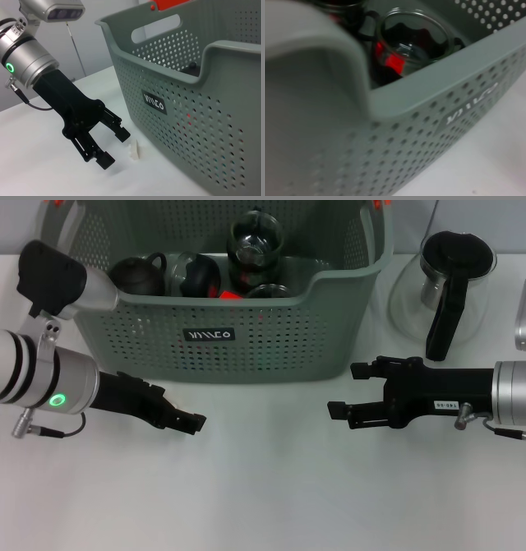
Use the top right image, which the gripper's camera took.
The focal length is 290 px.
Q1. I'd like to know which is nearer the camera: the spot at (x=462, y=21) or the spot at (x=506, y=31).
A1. the spot at (x=506, y=31)

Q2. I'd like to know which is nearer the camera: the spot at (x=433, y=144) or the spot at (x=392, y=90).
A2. the spot at (x=392, y=90)

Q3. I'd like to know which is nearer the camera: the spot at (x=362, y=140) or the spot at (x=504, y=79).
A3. the spot at (x=362, y=140)

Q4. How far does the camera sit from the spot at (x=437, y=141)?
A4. ~17.8 centimeters

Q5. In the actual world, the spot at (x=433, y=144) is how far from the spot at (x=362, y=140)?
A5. ~8.3 centimeters

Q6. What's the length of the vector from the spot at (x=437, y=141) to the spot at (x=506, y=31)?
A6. ~8.5 centimeters

